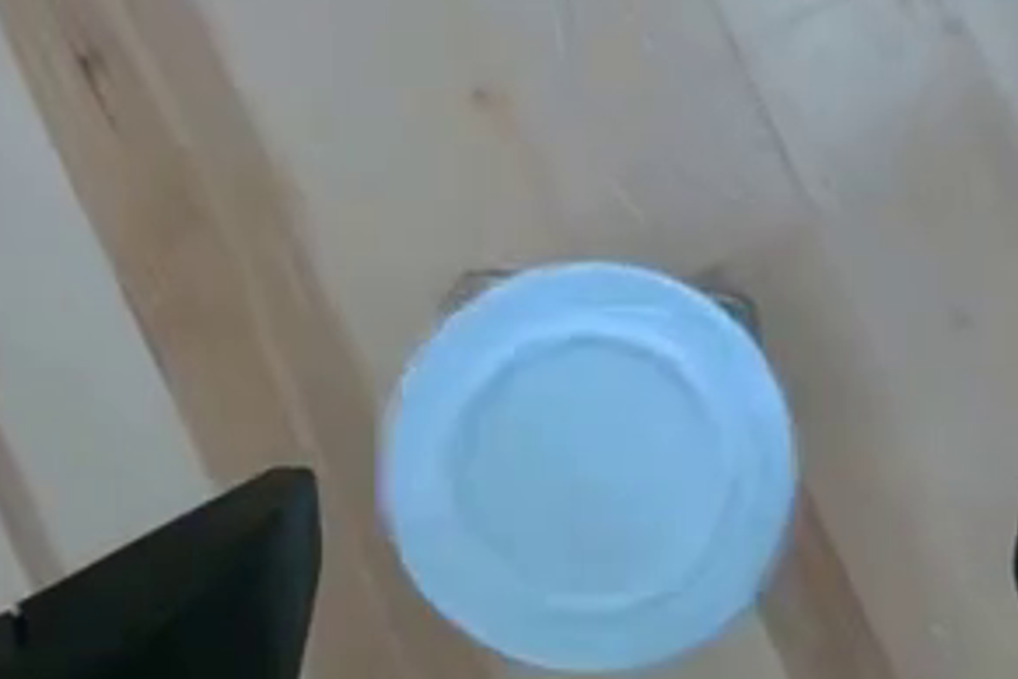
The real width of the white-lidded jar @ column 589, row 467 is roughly 43mm.
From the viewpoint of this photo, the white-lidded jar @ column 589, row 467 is 115mm away.
